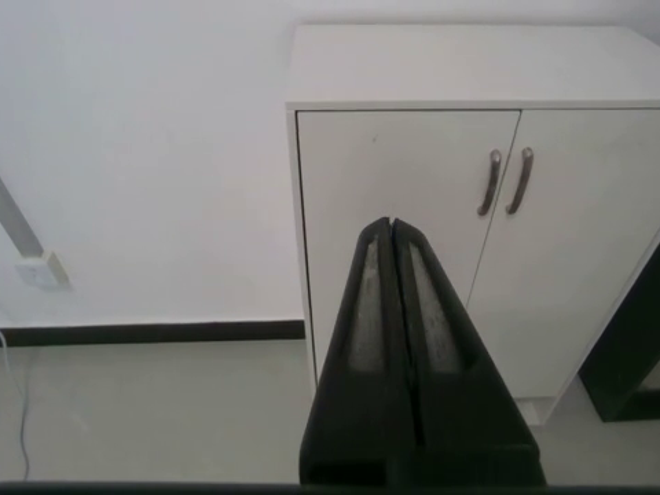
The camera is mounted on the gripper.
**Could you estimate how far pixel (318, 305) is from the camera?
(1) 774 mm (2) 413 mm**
(1)

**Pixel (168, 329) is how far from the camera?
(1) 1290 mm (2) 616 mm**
(1)

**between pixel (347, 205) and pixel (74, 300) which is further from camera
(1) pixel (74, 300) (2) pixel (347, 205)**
(1)

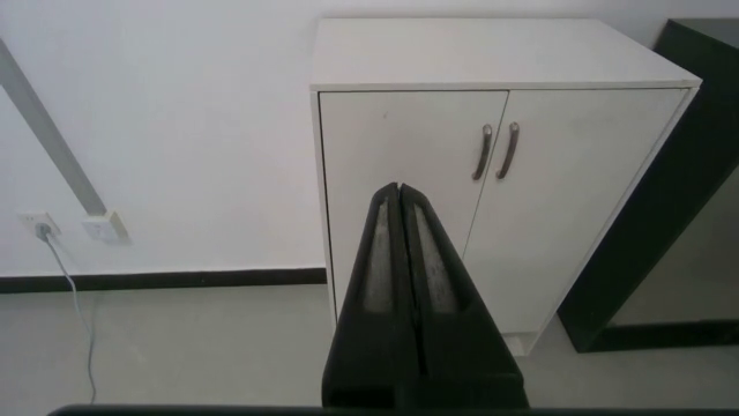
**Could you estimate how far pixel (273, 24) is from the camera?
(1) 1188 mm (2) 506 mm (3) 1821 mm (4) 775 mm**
(4)

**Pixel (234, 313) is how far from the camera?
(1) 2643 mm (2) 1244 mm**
(2)

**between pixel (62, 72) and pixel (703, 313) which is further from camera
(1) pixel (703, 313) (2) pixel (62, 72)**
(1)

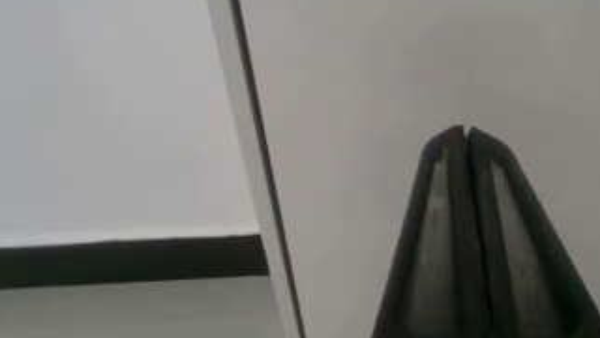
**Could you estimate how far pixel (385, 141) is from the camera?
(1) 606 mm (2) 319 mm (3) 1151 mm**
(2)

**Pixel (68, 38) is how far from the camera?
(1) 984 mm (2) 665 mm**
(2)

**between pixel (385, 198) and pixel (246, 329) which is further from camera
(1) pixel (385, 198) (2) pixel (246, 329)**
(2)

